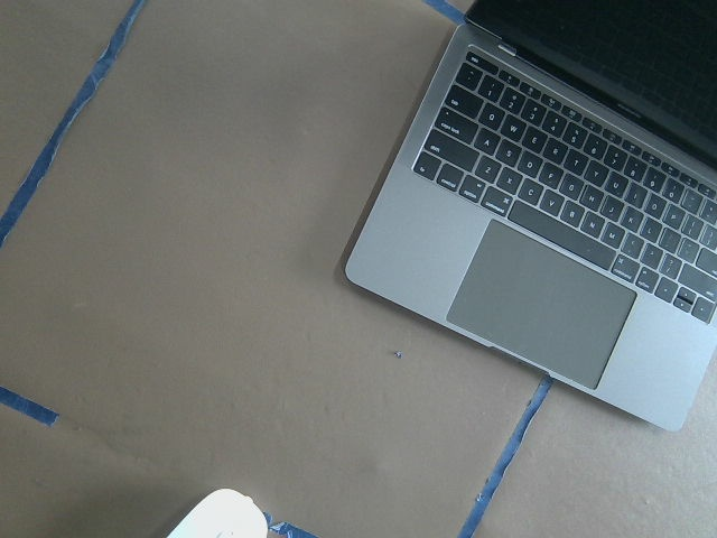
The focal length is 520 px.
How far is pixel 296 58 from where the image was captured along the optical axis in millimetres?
378

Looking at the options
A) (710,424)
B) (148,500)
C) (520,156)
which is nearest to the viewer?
(148,500)

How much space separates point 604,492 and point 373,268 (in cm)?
26.4

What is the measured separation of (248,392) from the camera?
37.6 centimetres

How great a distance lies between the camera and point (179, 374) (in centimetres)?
36.8

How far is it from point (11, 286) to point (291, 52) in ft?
0.828

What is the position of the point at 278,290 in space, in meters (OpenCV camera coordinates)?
(-0.059, 0.014, 0.378)

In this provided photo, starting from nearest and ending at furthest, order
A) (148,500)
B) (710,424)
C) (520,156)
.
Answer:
(148,500) < (520,156) < (710,424)

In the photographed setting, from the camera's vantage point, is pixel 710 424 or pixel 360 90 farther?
pixel 710 424

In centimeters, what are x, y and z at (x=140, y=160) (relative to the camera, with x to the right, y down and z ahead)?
(-15.2, -7.7, 36.2)

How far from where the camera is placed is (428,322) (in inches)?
15.60

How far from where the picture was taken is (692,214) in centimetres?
42.5

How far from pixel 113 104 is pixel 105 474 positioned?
0.840 ft

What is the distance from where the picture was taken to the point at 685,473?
1.419 feet

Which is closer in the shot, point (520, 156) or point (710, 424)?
point (520, 156)

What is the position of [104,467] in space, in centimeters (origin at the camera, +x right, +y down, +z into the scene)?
(-17.6, 13.6, 36.1)

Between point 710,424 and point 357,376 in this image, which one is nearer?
point 357,376

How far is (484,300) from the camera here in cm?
39.8

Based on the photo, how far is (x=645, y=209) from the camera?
1.366ft

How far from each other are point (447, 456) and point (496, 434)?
43mm

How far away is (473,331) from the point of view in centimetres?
39.7

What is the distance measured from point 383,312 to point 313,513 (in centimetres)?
15.7

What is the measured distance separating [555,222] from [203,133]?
27.1 centimetres
